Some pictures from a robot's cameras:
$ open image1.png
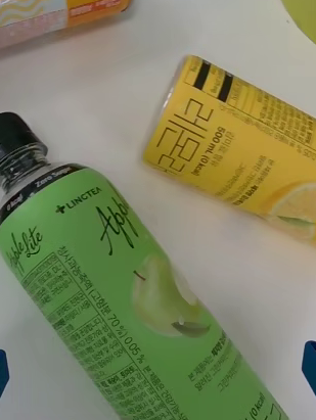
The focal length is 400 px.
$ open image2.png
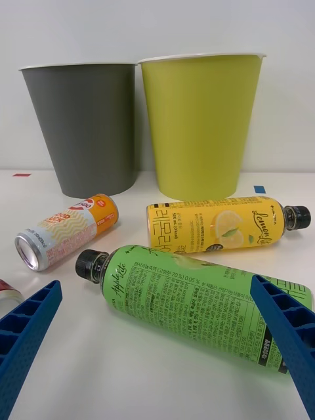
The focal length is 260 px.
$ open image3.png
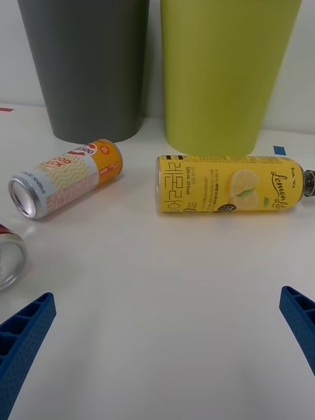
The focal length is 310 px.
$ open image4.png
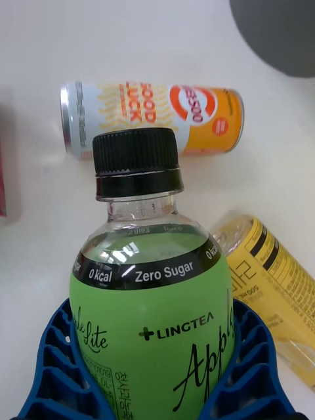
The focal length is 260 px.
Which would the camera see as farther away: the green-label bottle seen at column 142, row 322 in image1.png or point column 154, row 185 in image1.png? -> point column 154, row 185 in image1.png
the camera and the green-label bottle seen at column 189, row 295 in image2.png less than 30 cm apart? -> yes
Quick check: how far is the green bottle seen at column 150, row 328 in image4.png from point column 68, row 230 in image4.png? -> approximately 13.7 cm
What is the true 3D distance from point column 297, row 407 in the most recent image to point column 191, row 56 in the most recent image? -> approximately 34.8 cm
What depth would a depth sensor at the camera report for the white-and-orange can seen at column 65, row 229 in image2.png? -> approximately 31.3 cm
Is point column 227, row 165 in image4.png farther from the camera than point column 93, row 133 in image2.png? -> no
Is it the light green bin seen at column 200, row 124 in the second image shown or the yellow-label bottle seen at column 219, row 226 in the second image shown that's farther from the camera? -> the light green bin
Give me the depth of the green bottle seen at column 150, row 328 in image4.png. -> approximately 8.8 cm
